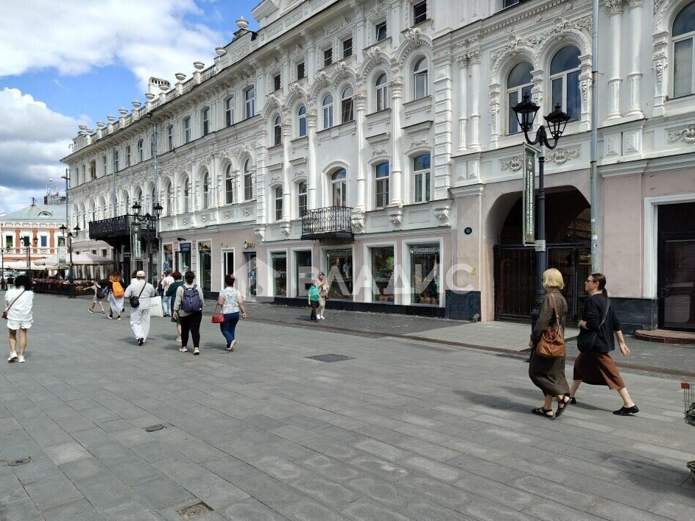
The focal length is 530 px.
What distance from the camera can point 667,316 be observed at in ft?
45.1

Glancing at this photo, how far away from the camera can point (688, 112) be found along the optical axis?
13.1 metres

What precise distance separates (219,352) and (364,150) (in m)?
12.6

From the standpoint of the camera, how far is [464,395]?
7.57m

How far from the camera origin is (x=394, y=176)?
2038 cm

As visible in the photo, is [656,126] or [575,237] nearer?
[656,126]

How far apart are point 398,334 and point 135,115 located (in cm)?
3365

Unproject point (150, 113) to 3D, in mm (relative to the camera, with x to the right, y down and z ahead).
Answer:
(-13141, -9804, 35672)

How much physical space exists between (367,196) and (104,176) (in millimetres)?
31058

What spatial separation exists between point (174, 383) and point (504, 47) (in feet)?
48.0

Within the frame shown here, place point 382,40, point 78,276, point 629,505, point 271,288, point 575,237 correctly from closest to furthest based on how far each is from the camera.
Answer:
point 629,505 < point 575,237 < point 382,40 < point 271,288 < point 78,276

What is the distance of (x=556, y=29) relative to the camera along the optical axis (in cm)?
1575

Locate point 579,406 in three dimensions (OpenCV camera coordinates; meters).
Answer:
(3.03, 1.91, 6.96)

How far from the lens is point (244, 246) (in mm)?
28687

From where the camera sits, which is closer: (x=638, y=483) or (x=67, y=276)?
(x=638, y=483)

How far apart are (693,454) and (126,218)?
36.6 m

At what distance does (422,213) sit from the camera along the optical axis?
64.4 feet

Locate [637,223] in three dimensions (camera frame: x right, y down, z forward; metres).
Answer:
(7.66, -0.98, 13.98)

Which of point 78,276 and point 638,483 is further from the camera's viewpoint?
point 78,276

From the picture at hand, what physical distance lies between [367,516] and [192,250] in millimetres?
30927

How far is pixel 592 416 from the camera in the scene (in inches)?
255

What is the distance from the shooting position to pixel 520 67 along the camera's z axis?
17.1 meters

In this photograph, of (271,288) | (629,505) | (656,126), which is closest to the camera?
(629,505)
